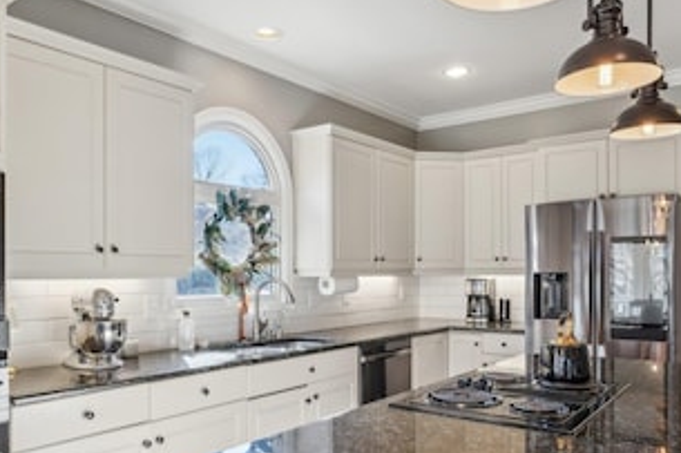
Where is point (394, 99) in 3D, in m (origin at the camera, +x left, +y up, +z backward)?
(-0.45, 1.02, -5.04)

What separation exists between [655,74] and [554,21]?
1.76 metres

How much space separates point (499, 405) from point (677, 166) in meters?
2.88

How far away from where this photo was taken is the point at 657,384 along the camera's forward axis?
7.15 ft

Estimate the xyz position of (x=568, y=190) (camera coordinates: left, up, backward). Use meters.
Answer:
(-1.66, 0.25, -4.40)

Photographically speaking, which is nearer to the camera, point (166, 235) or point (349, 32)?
point (166, 235)

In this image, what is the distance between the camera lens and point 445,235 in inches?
198

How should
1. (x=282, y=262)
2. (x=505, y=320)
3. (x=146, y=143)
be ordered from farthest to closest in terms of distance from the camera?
(x=505, y=320)
(x=282, y=262)
(x=146, y=143)

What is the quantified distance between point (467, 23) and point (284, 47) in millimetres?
1134

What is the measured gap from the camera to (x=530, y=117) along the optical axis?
5.06 m

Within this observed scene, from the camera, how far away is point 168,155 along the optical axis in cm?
308

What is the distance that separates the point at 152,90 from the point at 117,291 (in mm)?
1026

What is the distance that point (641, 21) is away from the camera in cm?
345

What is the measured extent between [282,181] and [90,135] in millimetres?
1618

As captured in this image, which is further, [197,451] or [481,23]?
[481,23]

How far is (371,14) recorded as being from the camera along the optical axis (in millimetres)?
3417

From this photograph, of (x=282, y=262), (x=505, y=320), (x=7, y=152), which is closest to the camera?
(x=7, y=152)

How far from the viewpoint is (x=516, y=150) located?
15.6ft

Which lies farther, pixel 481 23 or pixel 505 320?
pixel 505 320

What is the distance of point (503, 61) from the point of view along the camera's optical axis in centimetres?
415

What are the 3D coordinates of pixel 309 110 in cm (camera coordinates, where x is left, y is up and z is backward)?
(22, 83, -448)

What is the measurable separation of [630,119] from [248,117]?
2.34 metres

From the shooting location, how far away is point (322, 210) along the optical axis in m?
4.13
